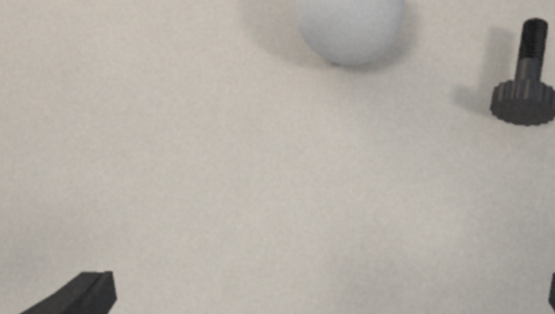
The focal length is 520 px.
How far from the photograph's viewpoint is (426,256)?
0.299 meters

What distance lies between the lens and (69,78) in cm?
33.9

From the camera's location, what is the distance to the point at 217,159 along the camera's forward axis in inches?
12.60

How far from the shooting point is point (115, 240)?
1.009 feet

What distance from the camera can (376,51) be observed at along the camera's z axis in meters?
0.300

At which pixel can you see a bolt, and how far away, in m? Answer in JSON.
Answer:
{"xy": [527, 92], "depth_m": 0.288}

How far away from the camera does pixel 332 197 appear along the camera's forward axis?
0.311 meters

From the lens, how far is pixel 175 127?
0.327 meters

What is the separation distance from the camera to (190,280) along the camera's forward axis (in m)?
0.299

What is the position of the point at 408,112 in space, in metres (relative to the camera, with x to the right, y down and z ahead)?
(0.086, -0.029, 0.326)
